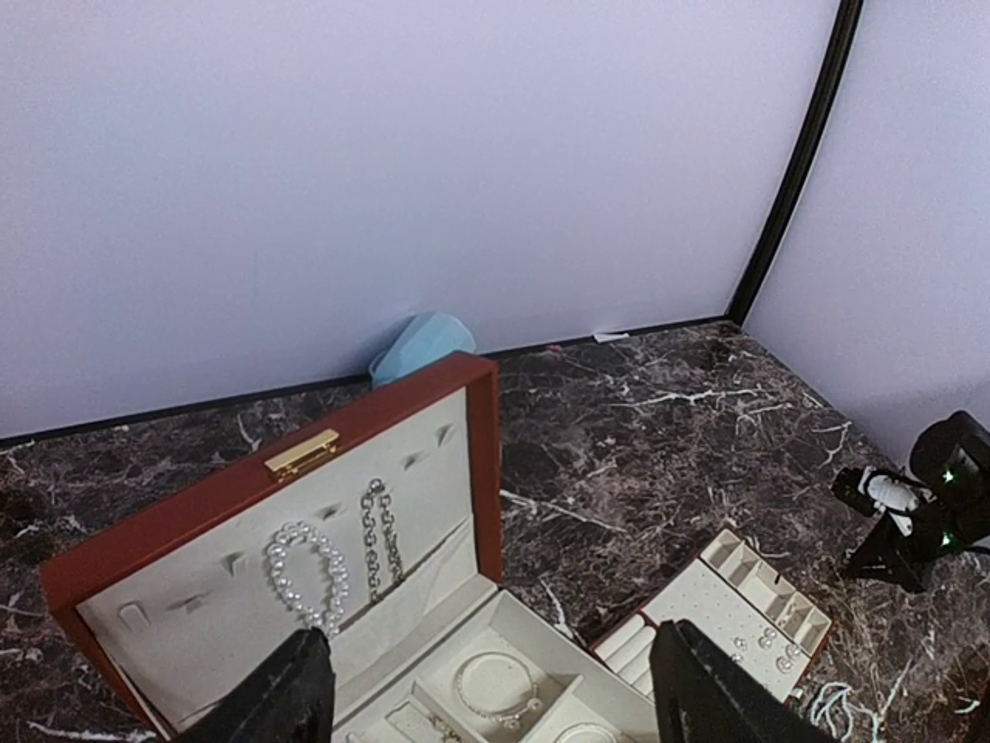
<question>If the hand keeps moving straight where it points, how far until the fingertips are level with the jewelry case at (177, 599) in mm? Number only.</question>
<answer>61</answer>
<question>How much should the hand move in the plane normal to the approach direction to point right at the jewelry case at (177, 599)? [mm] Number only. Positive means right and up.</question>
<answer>[-126, -68]</answer>
